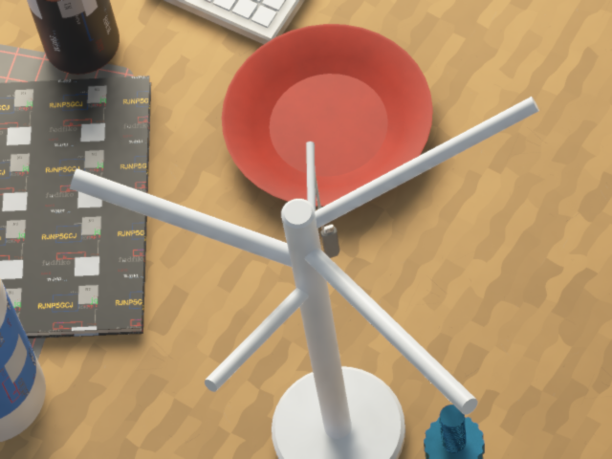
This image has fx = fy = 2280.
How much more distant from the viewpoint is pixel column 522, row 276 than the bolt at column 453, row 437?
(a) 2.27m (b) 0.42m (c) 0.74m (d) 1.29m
b
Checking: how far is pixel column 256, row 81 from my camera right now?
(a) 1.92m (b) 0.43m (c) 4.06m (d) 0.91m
a
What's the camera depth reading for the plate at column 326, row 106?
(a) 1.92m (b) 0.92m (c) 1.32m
a
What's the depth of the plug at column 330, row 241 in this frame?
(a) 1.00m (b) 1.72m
b
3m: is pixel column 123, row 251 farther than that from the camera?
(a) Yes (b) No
b
